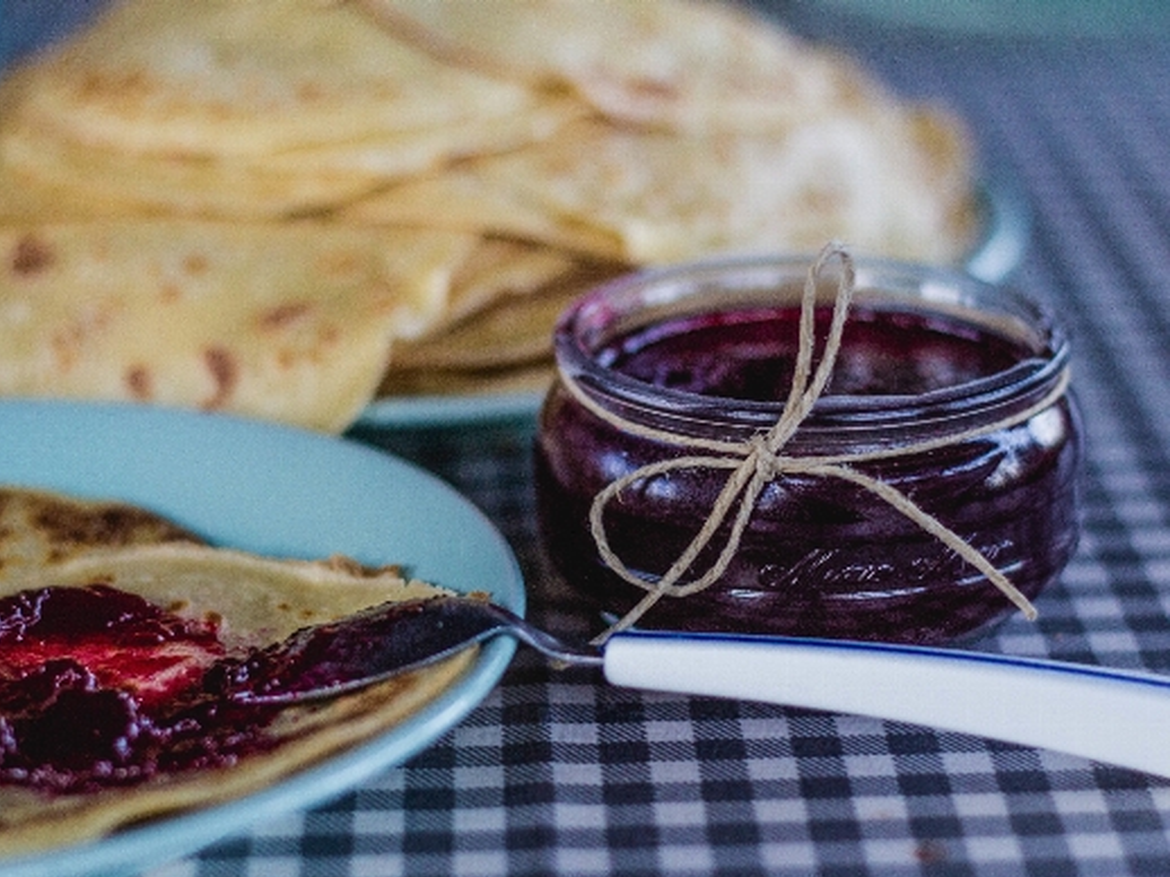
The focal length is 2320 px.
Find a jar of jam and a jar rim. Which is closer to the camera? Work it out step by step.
Jar of jam: pixel (875, 421), depth ≈ 34.3 cm
Jar rim: pixel (789, 274), depth ≈ 40.1 cm
Compare the depths: 34.3 < 40.1
Closer: jar of jam
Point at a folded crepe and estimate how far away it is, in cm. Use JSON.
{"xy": [175, 310], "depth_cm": 46.4}
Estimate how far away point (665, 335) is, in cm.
39.1
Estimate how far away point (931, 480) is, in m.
0.35
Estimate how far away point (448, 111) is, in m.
0.48
